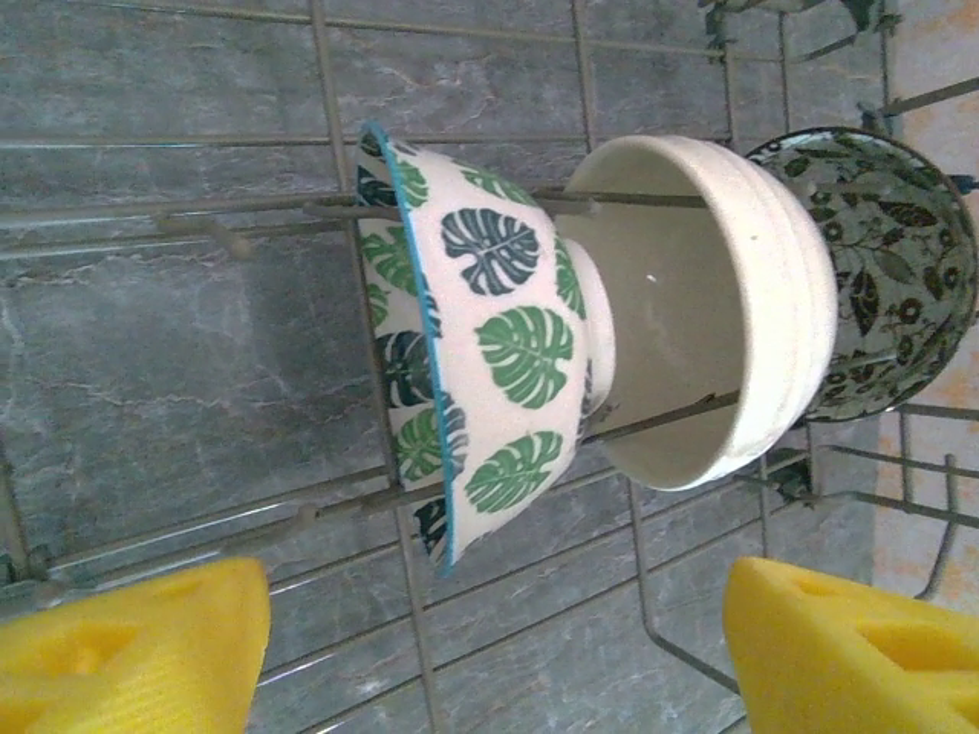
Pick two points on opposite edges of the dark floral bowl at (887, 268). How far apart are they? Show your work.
Physical size ≈ 10.5 cm
Opposite edges: (846, 128), (906, 401)
Size in the image = √((906 - 846)² + (401 - 128)²) = 280 px
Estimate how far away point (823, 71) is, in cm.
38.9
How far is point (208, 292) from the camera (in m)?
0.214
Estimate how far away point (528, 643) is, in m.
0.286
